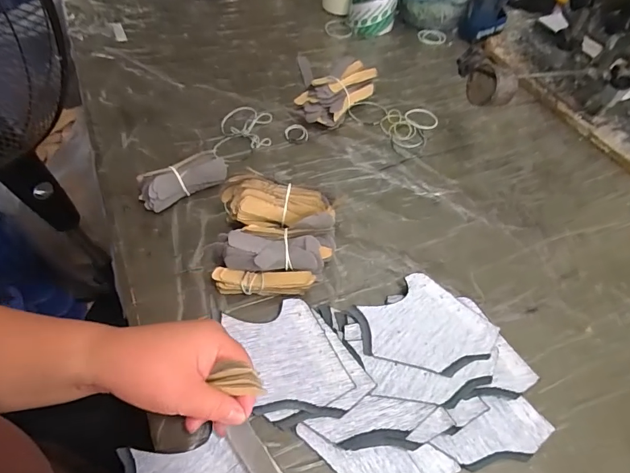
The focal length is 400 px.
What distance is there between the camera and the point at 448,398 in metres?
0.34

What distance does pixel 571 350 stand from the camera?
389 millimetres

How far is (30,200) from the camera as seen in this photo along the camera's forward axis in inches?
26.19

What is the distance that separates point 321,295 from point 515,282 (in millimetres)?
215

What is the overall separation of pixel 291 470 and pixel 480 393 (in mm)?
176

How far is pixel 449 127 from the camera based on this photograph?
0.59 metres

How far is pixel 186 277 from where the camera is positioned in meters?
0.42

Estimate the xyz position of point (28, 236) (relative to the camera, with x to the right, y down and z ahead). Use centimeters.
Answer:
(-58.5, 0.2, 83.6)

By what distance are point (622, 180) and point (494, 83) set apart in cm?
22.9

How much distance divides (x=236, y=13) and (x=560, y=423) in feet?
2.56

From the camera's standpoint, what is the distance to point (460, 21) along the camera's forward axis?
731 mm

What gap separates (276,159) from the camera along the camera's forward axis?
534mm

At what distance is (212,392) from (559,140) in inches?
22.75

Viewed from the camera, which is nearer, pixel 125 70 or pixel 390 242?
pixel 390 242

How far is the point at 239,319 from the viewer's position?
1.276 ft

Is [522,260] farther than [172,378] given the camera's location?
Yes

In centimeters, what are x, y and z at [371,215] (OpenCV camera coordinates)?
(6.9, -2.5, 48.8)

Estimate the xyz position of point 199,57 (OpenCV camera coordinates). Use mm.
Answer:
(-185, -286, 667)

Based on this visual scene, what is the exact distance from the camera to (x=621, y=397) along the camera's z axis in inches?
14.26

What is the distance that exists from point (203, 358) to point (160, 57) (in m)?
0.55

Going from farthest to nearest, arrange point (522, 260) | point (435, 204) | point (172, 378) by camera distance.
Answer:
point (435, 204) → point (522, 260) → point (172, 378)

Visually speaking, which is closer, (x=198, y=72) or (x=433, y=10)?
(x=198, y=72)

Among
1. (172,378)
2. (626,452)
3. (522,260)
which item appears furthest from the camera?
(522,260)
